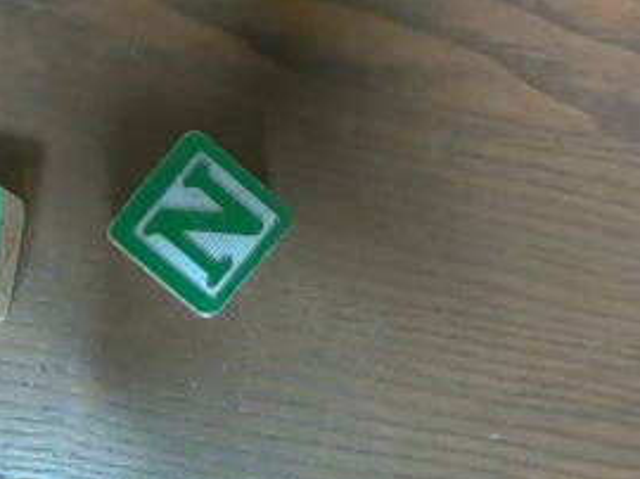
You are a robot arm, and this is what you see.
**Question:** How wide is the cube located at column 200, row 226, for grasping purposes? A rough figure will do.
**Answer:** 1 in.

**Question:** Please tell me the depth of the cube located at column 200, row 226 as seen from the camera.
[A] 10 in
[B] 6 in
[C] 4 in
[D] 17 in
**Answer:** B

